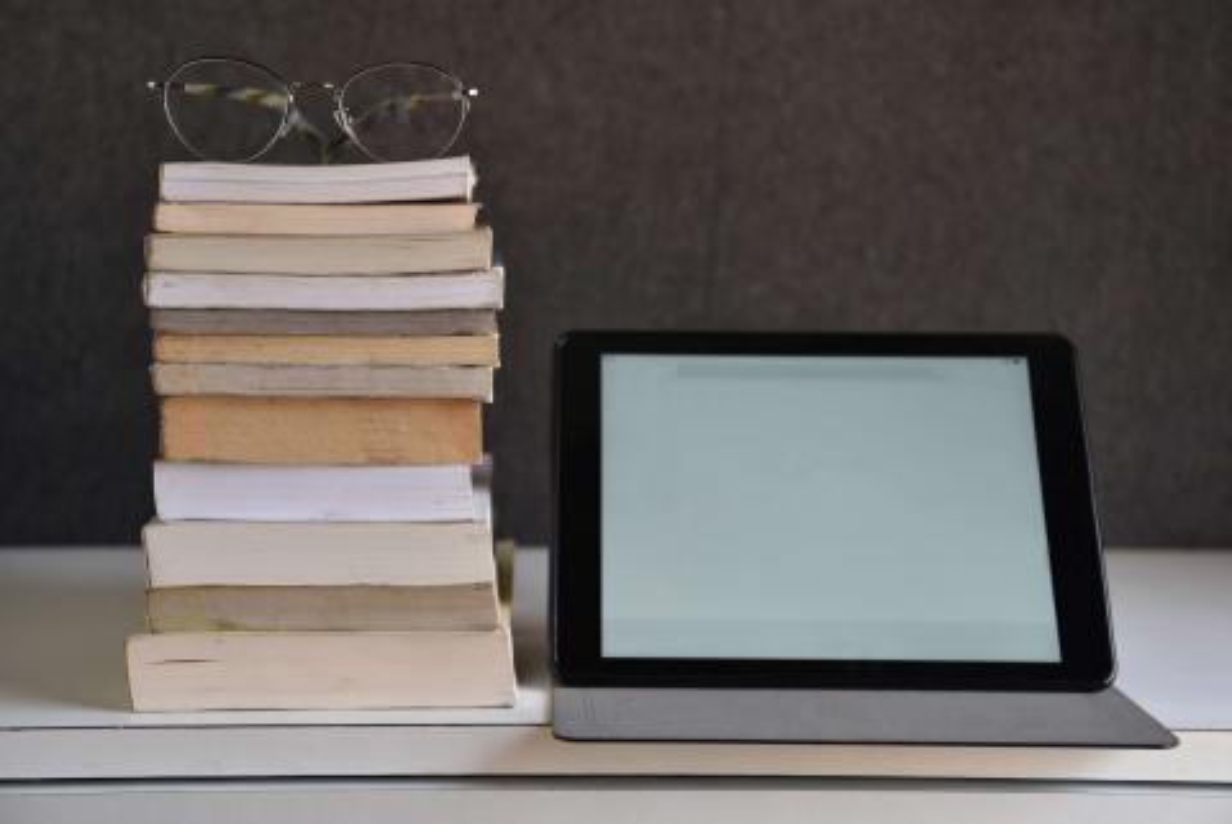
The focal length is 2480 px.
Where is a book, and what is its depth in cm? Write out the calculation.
Pixel: (322, 671)
Edges: (132, 671), (512, 666)
Size in the image = √((512 - 132)² + (671 - 666)²) = 380 px
Real size ≈ 15.3 cm
Depth = focal length × real size / size in the image = 2480 × 15.3 / 380 = 99.9 cm
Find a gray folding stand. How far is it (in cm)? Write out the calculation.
Pixel: (855, 717)
Edges: (553, 712), (1174, 738)
Size in the image = √((1174 - 553)² + (738 - 712)²) = 622 px
Real size ≈ 24.8 cm
Depth = focal length × real size / size in the image = 2480 × 24.8 / 622 = 98.9 cm
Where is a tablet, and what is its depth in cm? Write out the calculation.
Pixel: (825, 512)
Edges: (558, 501), (1097, 527)
Size in the image = √((1097 - 558)² + (527 - 501)²) = 540 px
Real size ≈ 23.2 cm
Depth = focal length × real size / size in the image = 2480 × 23.2 / 540 = 106.5 cm
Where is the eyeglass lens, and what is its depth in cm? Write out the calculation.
Pixel: (404, 111)
Edges: (342, 106), (465, 114)
Size in the image = √((465 - 342)² + (114 - 106)²) = 123 px
Real size ≈ 5.3 cm
Depth = focal length × real size / size in the image = 2480 × 5.3 / 123 = 106.9 cm
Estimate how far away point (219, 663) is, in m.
1.00
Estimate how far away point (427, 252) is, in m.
1.00
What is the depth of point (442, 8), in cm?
125.6
